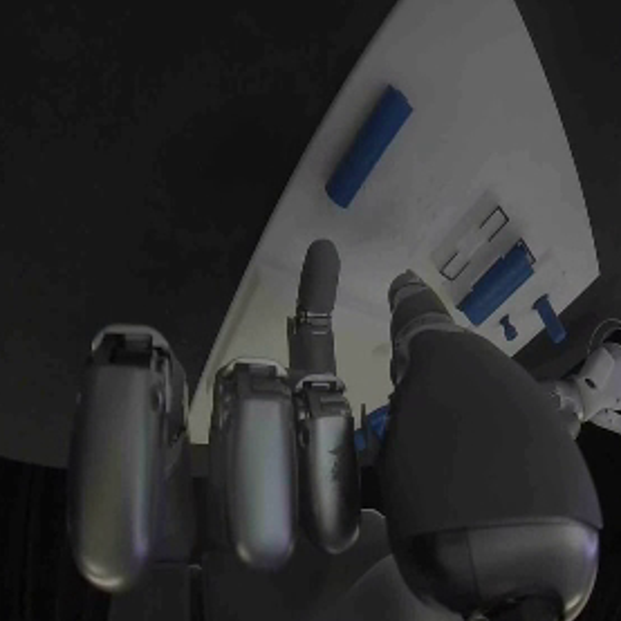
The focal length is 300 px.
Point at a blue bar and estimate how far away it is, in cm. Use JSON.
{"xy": [386, 117], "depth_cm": 11.5}
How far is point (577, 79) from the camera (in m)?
0.137
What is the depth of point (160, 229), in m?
0.132
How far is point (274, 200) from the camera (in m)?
0.145
